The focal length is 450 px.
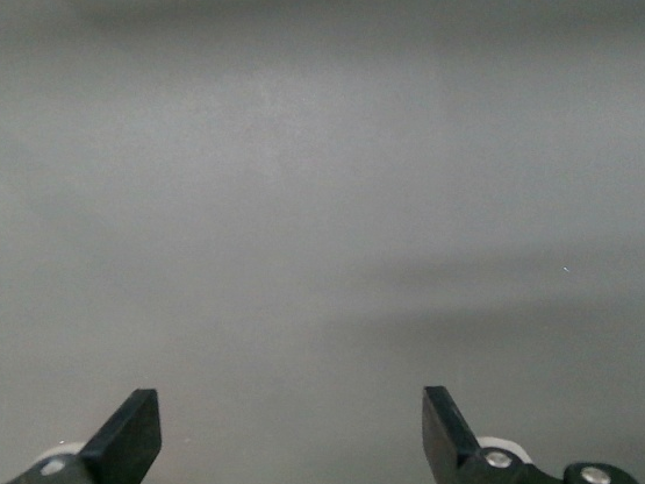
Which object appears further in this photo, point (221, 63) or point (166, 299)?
point (166, 299)

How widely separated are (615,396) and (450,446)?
1.916ft

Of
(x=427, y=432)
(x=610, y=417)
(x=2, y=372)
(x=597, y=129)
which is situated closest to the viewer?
(x=427, y=432)

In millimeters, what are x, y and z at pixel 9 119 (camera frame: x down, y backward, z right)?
(-157, -571, -400)

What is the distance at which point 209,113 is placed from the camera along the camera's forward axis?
55.2 cm

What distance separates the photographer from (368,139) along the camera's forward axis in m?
0.543

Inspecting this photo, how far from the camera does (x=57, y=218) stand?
0.586m

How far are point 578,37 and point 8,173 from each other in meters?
0.718

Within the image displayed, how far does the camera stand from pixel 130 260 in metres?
0.588

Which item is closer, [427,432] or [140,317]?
[427,432]

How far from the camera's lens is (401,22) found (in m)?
0.521

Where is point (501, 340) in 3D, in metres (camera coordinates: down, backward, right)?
(0.125, -0.569, 0.227)

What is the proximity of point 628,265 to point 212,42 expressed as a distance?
0.571 m

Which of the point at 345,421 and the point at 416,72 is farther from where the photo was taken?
the point at 345,421

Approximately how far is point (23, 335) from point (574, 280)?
731mm

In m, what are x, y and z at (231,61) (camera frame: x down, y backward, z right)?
(-0.217, -0.541, -0.109)

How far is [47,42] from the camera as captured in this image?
55.3 cm

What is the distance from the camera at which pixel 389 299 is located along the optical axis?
57.1 centimetres

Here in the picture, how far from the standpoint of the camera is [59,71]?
55.7cm

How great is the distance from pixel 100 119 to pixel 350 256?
0.358 m

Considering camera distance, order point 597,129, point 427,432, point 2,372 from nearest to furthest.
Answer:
point 427,432 < point 597,129 < point 2,372

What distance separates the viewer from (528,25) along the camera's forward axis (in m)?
0.512

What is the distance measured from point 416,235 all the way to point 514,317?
0.161 m
